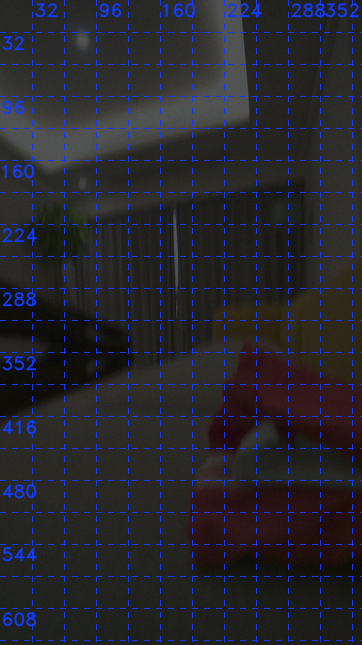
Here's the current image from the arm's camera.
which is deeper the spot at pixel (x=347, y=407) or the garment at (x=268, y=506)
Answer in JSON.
{"estimate": "spot at pixel (x=347, y=407)"}
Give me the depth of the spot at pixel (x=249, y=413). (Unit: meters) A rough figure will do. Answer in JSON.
{"estimate_m": 0.17}
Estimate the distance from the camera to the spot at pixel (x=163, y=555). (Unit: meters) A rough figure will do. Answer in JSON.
{"estimate_m": 0.14}
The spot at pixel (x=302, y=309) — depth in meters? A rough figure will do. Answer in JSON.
{"estimate_m": 1.60}
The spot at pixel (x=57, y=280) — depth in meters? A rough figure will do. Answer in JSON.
{"estimate_m": 3.53}
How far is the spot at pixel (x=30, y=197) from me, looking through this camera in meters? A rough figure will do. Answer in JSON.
{"estimate_m": 3.48}
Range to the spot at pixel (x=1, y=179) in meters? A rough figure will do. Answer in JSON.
{"estimate_m": 3.08}
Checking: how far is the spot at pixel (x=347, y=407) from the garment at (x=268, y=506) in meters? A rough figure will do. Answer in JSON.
{"estimate_m": 0.09}
